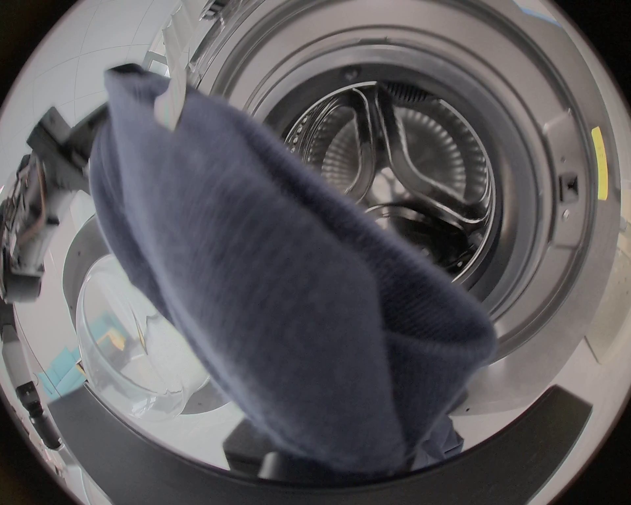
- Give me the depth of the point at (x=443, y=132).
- 10.7 inches or so.
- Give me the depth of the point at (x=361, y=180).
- 15.3 inches or so.
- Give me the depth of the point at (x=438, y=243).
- 10.3 inches or so.
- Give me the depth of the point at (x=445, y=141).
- 10.9 inches or so.
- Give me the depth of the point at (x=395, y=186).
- 14.1 inches or so.
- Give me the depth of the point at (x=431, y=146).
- 11.7 inches or so.
